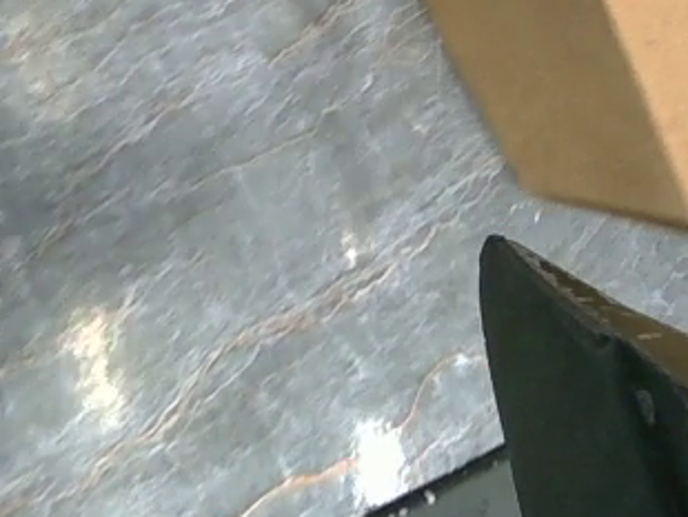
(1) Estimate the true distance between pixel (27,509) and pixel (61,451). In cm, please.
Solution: 1.3 centimetres
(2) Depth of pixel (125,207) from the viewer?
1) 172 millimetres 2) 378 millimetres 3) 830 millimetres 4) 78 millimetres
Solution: 1
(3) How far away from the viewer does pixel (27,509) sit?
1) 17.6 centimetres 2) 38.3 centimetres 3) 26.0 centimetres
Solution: 1
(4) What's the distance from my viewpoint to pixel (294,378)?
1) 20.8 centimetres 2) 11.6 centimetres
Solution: 1
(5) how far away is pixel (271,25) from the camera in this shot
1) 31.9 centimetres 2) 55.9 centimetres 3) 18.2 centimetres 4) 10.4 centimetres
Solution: 3
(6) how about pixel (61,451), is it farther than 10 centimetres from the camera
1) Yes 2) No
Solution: 1
